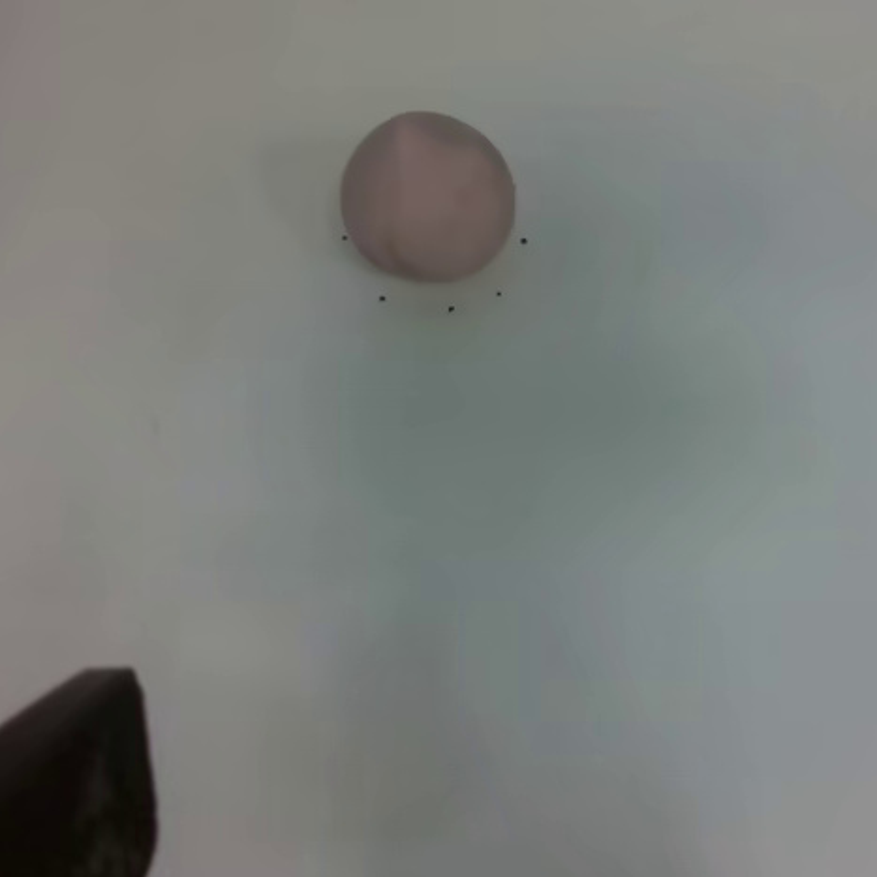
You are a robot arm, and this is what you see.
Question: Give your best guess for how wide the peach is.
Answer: 2.5 in.

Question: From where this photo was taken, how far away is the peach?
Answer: 16.3 in.

